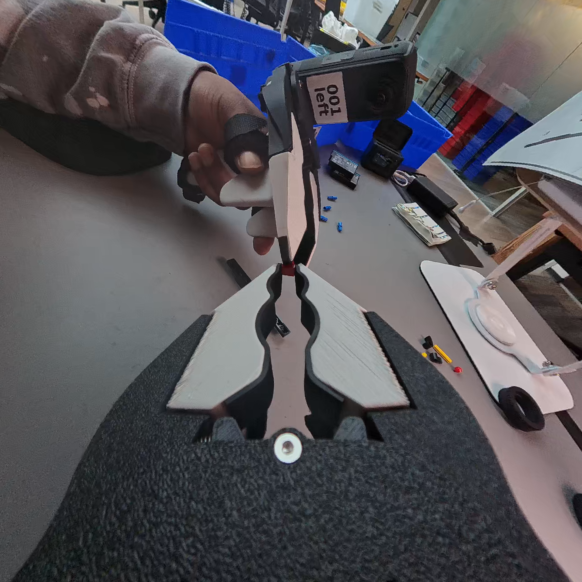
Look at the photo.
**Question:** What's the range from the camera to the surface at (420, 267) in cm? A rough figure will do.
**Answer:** 37 centimeters

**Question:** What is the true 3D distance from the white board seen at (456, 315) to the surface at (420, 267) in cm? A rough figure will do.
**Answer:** 8 centimeters

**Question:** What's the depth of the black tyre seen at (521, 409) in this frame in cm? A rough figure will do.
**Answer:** 27 centimeters

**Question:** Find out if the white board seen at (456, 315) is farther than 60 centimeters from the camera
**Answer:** no

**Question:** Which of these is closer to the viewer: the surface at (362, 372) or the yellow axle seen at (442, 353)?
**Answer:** the surface at (362, 372)

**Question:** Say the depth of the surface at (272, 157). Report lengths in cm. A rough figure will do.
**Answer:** 15 centimeters

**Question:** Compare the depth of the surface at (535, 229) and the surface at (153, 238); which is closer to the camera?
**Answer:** the surface at (153, 238)

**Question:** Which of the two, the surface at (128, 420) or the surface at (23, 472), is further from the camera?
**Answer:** the surface at (23, 472)

